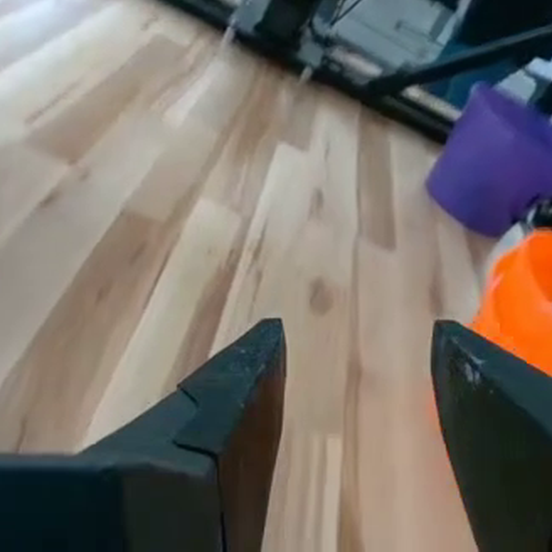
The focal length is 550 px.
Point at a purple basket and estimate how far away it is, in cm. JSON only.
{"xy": [500, 157], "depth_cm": 54.2}
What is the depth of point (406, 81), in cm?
71.3
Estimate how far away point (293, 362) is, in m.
0.343
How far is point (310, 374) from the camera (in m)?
0.342
